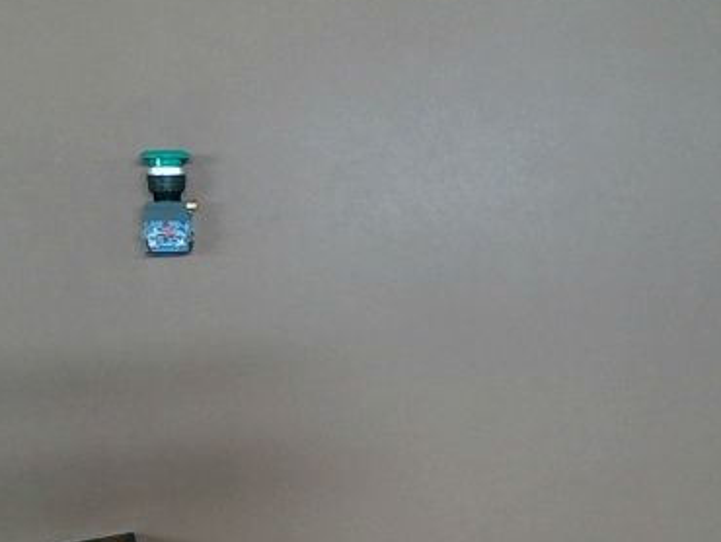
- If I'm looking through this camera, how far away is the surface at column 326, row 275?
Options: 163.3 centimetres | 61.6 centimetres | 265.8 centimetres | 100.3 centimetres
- 61.6 centimetres
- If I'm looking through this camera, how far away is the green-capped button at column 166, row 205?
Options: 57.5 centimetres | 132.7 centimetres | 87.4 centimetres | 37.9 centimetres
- 57.5 centimetres
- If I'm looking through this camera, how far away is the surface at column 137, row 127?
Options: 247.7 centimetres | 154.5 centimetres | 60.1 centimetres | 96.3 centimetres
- 60.1 centimetres
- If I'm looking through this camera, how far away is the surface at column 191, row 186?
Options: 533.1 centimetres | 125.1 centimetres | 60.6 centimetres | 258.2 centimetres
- 60.6 centimetres
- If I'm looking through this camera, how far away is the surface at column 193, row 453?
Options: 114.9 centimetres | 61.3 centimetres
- 61.3 centimetres
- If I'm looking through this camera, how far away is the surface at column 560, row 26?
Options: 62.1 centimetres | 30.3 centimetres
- 62.1 centimetres
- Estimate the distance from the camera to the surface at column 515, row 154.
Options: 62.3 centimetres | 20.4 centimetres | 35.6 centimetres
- 62.3 centimetres
